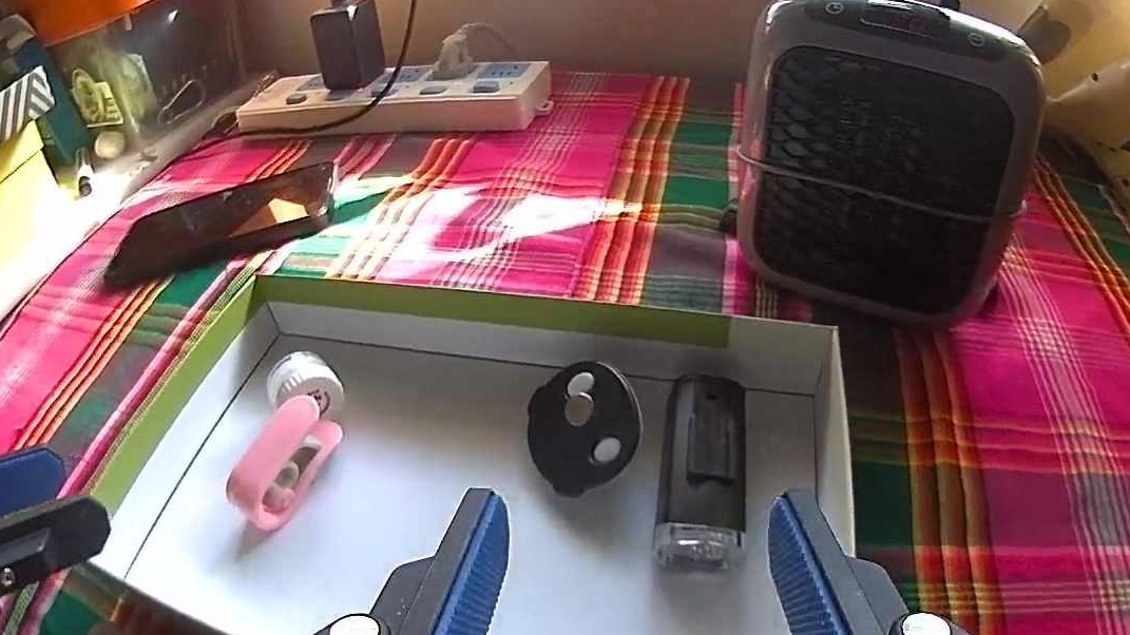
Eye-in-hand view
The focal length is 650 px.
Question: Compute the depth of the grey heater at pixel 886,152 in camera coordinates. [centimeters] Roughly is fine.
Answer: 22 cm.

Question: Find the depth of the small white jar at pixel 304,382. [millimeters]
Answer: 212 mm.

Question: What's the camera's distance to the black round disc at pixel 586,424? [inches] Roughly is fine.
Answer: 8 in.

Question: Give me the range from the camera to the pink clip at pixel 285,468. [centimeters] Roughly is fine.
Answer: 20 cm.

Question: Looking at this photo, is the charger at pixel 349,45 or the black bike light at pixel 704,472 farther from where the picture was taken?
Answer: The charger.

